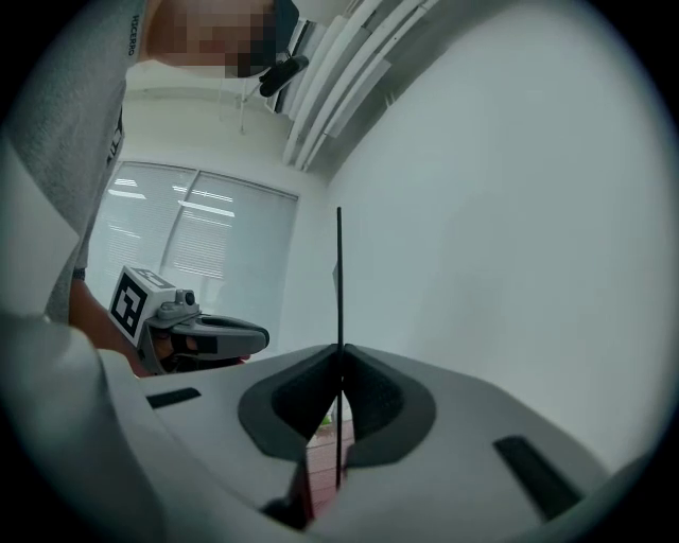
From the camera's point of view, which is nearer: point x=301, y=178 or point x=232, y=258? point x=232, y=258
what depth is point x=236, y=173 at approximately 1.31 m
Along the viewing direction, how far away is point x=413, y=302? approximately 0.53 m
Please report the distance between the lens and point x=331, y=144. approximately 1.92 m
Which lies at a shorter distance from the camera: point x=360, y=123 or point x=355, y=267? point x=355, y=267
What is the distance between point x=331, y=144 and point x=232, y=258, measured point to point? approximately 1.94 m
